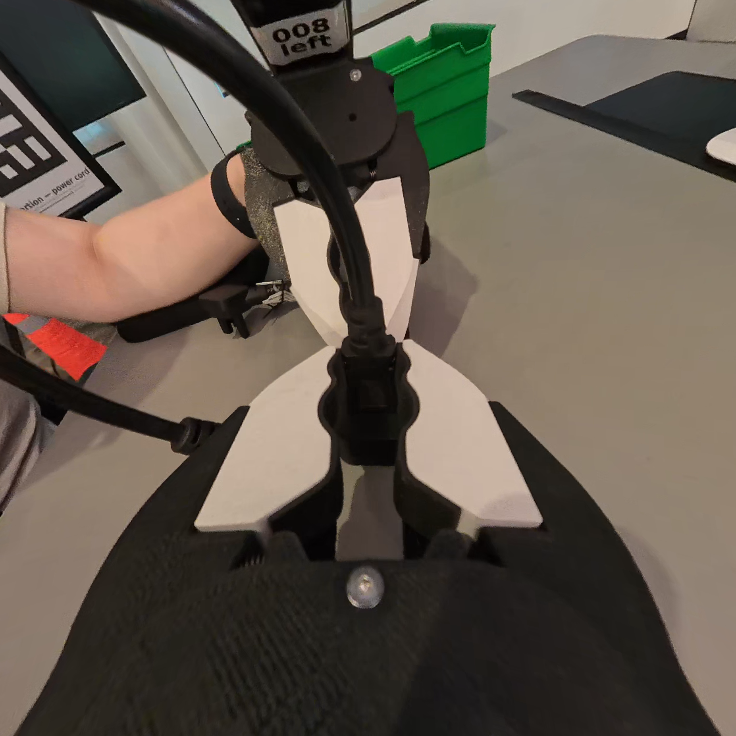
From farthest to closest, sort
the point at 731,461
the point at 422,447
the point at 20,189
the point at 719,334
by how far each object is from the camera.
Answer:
the point at 20,189 > the point at 719,334 > the point at 731,461 > the point at 422,447

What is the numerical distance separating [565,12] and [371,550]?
3.327 m

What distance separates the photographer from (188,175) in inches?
91.31

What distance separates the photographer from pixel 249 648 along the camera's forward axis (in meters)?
0.044

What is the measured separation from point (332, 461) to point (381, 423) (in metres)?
0.069

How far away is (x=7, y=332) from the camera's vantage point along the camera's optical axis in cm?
151.9

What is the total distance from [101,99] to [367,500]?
60.06 inches

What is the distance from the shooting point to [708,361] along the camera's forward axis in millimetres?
151

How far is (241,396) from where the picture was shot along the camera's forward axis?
24.5 cm

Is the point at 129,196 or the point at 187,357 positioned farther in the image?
the point at 129,196

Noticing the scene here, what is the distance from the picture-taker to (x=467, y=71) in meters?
0.318

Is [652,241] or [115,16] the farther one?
[652,241]

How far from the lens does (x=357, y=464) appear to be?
164mm

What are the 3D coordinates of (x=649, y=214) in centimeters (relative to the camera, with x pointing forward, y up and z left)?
(22.4, 10.9, -20.0)

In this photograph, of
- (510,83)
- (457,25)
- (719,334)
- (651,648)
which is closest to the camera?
(651,648)

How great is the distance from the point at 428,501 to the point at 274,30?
0.598 ft

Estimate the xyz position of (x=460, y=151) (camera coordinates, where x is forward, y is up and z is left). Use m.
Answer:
(0.378, 0.258, -0.110)

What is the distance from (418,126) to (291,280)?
0.308 meters

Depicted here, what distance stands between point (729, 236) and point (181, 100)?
2.926 meters

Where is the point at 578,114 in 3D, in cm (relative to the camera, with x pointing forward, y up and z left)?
(35.4, 28.4, -23.6)

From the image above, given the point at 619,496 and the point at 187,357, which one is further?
the point at 187,357

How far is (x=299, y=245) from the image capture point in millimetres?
160

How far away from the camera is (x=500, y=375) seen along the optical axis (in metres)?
0.183
